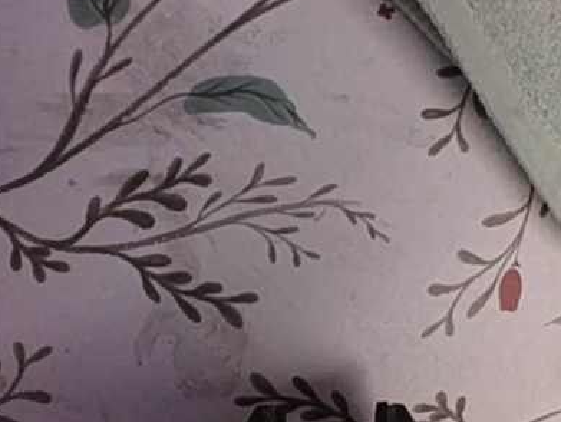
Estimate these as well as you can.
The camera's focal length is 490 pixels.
depth reading for the towel at (550, 12) (millimeters): 107
pixel (375, 43) distance to camera (millimeters): 102
3D distance between the towel at (550, 12) and pixel (164, 283) (millimeters): 115
pixel (276, 125) range from camera (millimeters): 99
pixel (260, 135) distance from viewpoint (millimeters): 99
3D dist pixel (260, 135) to pixel (520, 254) (millimeters): 68
